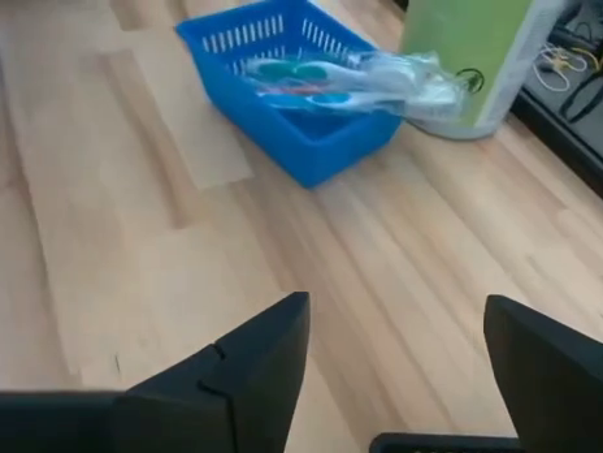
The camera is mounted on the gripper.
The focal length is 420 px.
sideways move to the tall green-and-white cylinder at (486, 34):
Right by 7 cm
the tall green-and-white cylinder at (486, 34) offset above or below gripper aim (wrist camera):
Up by 8 cm
